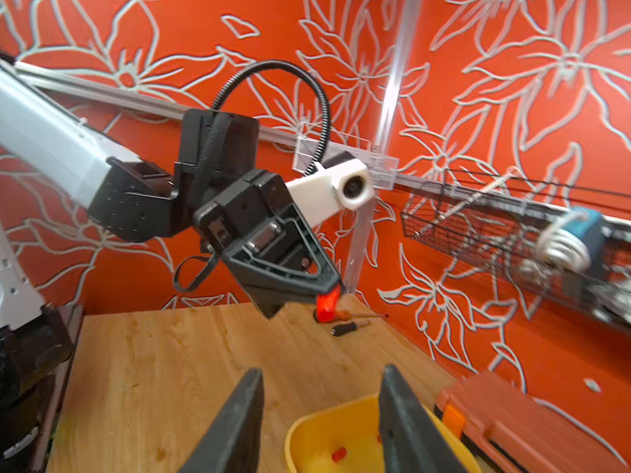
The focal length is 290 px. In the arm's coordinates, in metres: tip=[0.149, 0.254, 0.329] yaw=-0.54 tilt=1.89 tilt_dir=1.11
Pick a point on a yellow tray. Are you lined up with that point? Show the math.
Yellow tray: at (344, 425)
Going straight down, the gripper lands: below the image
Offset right in the image ≈ 0.094 m
Offset up in the image ≈ 0.306 m
Image right, in the arm's axes = (cos(yaw), sin(yaw)) = (cos(-0.54), sin(-0.54)) = (0.858, -0.514)
Image up, in the arm's axes = (-sin(yaw), cos(yaw)) = (0.514, 0.858)
Move = offset right × image right + offset up × image up = 0.094 × (0.858, -0.514) + 0.306 × (0.514, 0.858) = (0.238, 0.214) m
Goal = tip + move = (0.149, 0.254) + (0.238, 0.214) = (0.387, 0.468) m
Length of the move = √(0.238² + 0.214²) = 0.320 m
Lined up (within 0.02 m)? 0.320 ≥ 0.02, so no
